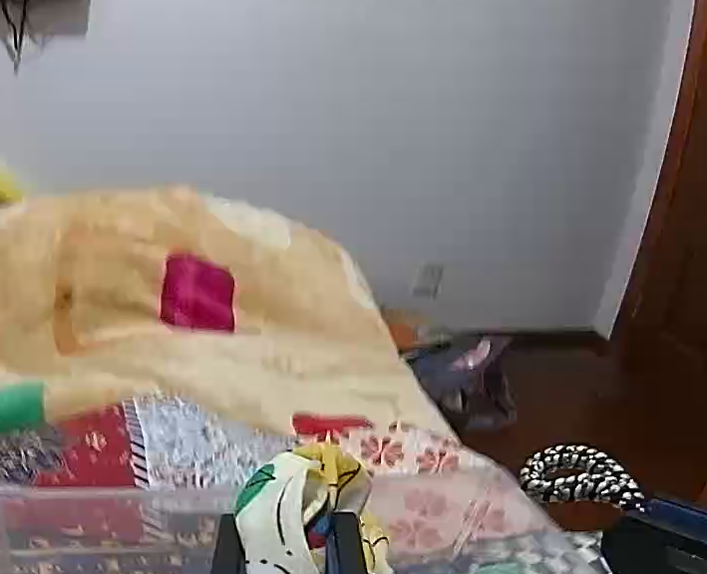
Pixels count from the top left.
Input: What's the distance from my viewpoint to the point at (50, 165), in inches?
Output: 50.4 in
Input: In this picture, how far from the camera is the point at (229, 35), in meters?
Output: 1.349 m
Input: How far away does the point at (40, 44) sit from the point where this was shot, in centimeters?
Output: 116.5 cm
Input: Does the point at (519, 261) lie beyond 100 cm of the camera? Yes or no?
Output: Yes
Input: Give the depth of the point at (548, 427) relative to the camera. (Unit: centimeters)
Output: 170.9 cm
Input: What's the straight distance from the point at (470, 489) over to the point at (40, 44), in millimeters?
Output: 1290 mm
